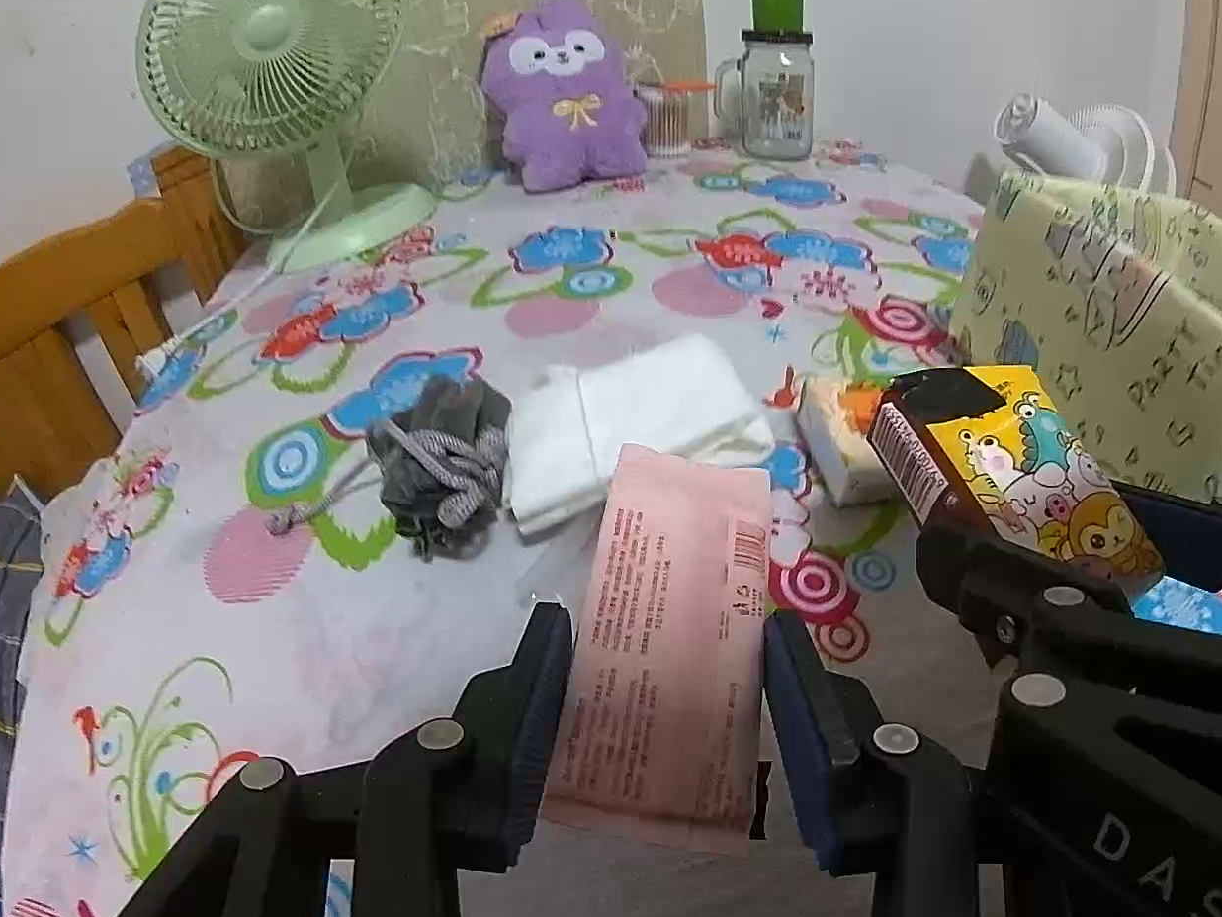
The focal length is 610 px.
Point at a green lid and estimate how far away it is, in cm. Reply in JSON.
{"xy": [778, 6], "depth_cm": 46.3}
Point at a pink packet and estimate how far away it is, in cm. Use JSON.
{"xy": [656, 739], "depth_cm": 10.3}
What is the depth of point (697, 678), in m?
0.112
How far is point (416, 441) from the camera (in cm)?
19.1
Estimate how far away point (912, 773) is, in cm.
6.6
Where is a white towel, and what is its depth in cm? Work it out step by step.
Pixel: (679, 400)
Endpoints: (509, 462), (744, 388)
Apparent size = sqrt((744 - 509)^2 + (462 - 388)^2) = 246 px
Real size ≈ 8.2 cm
Distance from the camera = focal length * real size / apparent size = 610 * 8.2 / 246 = 20.3 cm
